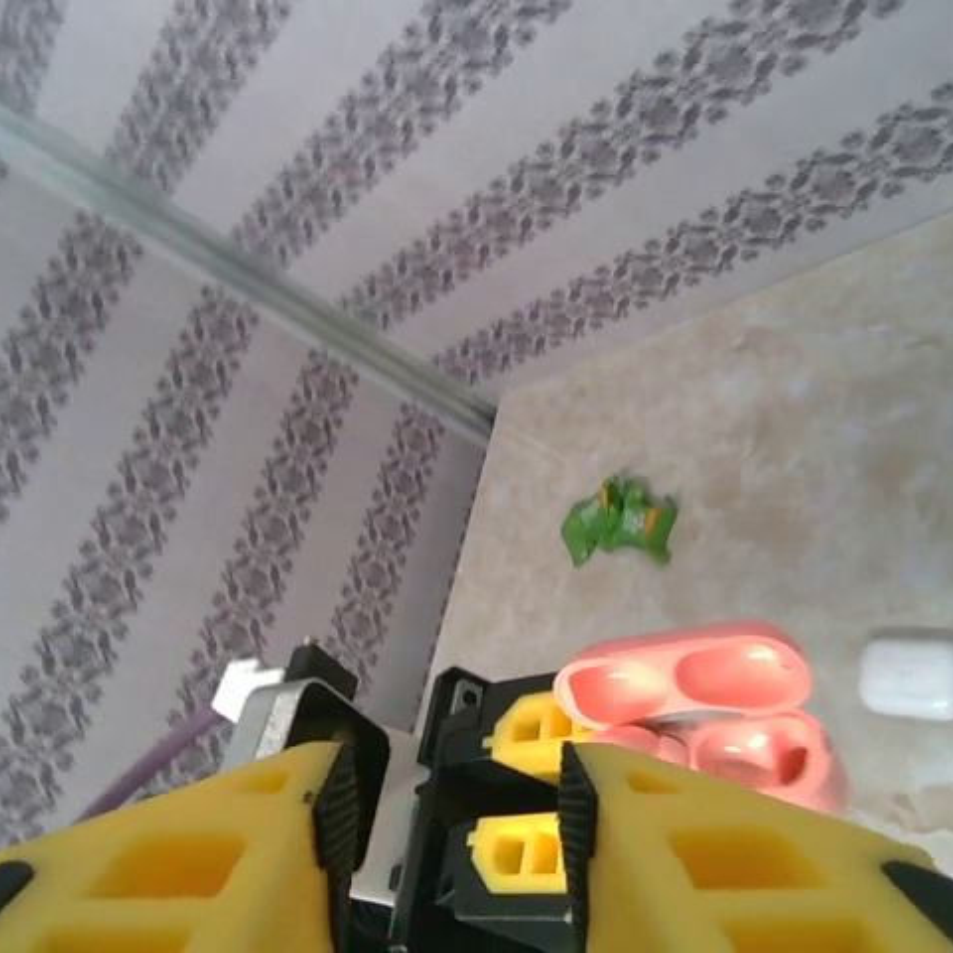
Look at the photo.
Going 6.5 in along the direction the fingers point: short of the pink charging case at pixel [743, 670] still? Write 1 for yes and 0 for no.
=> 0
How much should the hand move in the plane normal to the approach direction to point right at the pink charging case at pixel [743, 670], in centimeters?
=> right: 6.5, down: 4.3
